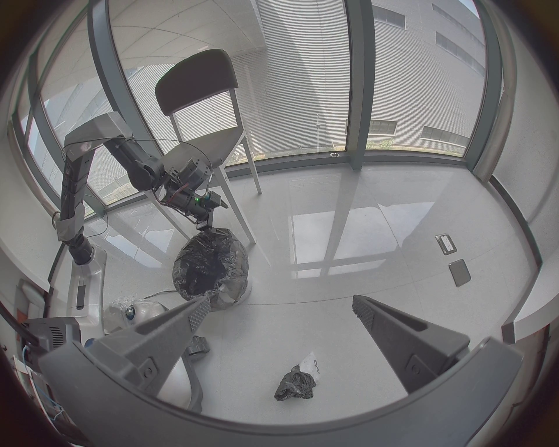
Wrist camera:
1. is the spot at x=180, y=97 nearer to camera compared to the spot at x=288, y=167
yes
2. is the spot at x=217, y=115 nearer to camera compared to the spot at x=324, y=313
no
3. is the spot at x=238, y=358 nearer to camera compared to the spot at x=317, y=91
yes
